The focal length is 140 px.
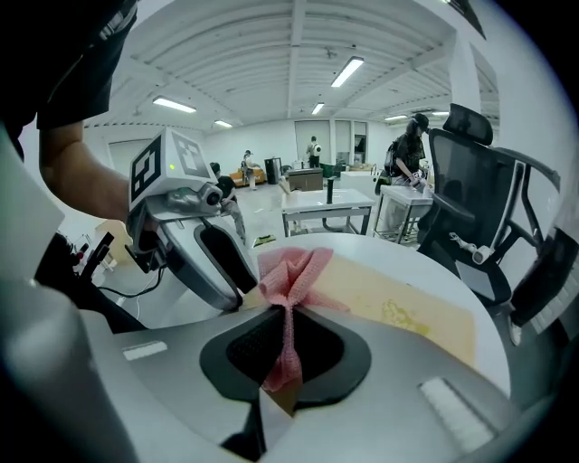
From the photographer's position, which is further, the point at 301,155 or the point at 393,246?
the point at 301,155

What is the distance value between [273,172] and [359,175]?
3206 mm

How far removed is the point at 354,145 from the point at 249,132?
4388mm

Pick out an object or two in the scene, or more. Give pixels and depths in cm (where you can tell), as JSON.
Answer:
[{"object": "cloth", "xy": [291, 270], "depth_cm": 11.1}, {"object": "cover", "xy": [407, 308]}]

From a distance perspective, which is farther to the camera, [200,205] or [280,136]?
[280,136]

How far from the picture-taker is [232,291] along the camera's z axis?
11.9 centimetres

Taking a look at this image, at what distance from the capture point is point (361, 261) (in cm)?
21.9

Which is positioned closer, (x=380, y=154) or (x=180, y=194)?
(x=180, y=194)

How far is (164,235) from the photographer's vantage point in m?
0.100

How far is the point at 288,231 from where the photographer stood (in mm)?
1070

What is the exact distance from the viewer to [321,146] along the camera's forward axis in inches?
198.36

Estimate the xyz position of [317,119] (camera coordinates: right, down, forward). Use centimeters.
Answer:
(114.1, -455.0, 443.2)

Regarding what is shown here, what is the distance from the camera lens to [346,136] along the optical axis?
479.9 centimetres

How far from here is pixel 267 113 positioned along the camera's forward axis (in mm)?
3725

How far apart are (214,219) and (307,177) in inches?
124.49

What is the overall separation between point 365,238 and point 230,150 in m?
6.179

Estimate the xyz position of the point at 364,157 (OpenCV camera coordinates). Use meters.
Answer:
(3.343, -3.409, 5.180)

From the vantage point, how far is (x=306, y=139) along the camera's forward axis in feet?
15.969
